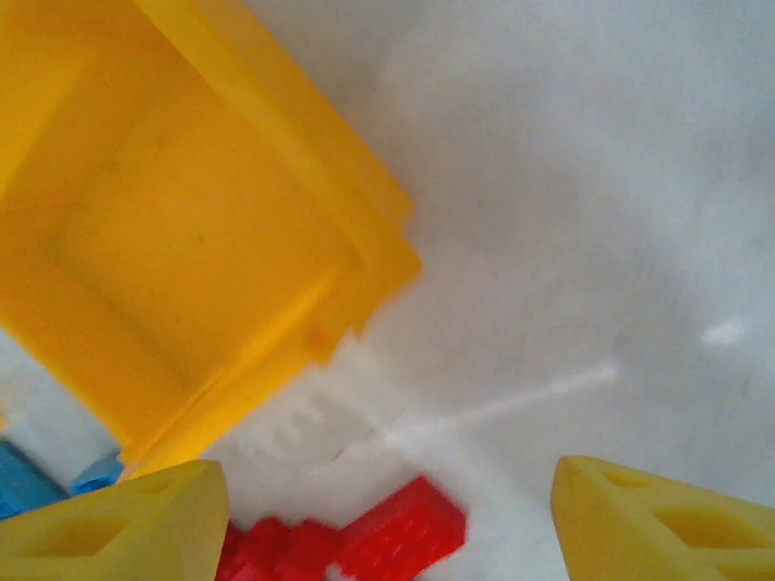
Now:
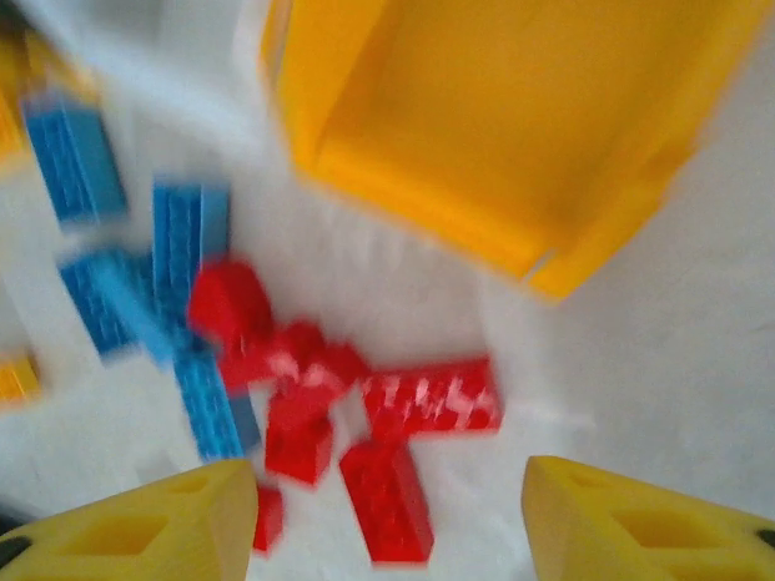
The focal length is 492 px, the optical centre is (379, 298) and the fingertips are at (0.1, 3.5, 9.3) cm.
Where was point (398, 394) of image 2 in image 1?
[367, 549]
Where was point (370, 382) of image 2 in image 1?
[341, 548]
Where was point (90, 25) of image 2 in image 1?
out of view
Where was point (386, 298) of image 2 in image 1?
[312, 467]
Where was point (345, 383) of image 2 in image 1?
[320, 562]
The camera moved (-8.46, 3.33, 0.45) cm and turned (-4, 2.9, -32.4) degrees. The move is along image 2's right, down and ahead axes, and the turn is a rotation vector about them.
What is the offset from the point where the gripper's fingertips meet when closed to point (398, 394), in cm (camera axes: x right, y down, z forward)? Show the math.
In image 1: (367, 549)
Lens distortion: small
Corrected for the turn = (367, 549) rotated by (4, -2.9, 32.4) degrees = (223, 460)
Parallax in x = 223 - 398 = -175 px
Pixels from centre = 223 - 379 = -156 px
Depth = (focal length * move right - pixels from centre * move ahead) / parallax = (492 * (-8.46) - (-156) * 0.45) / (-175) = (-4162.32 - (-70.2)) / (-175) = -4092.12 / (-175) = 23.4 cm
Right of the camera = (x - centre x) * depth / focal length = (398 - 379) * 23.4 / 492 = 0.9 cm
Down from the camera = (y - centre y) * depth / focal length = (394 - 298) * 23.4 / 492 = 4.6 cm
Offset = (right, down, depth) - fingertips = (0.9, 4.6, 23.4) - (0.1, 3.5, 9.3) = (0.8, 1.1, 14.1) cm
Between the fingers? no
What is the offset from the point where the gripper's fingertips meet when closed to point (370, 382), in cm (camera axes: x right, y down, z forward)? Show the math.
In image 1: (341, 548)
Lens distortion: small
Corrected for the turn = (341, 548) rotated by (4, -2.9, 32.4) degrees = (202, 446)
Parallax in x = 202 - 370 = -168 px
Pixels from centre = 202 - 379 = -177 px
Depth = (focal length * move right - pixels from centre * move ahead) / parallax = (492 * (-8.46) - (-177) * 0.45) / (-168) = (-4162.32 - (-79.65)) / (-168) = -4082.67 / (-168) = 24.3 cm
Right of the camera = (x - centre x) * depth / focal length = (370 - 379) * 24.3 / 492 = -0.4 cm
Down from the camera = (y - centre y) * depth / focal length = (382 - 298) * 24.3 / 492 = 4.1 cm
Offset = (right, down, depth) - fingertips = (-0.4, 4.1, 24.3) - (0.1, 3.5, 9.3) = (-0.5, 0.6, 15.0) cm
Between the fingers? no
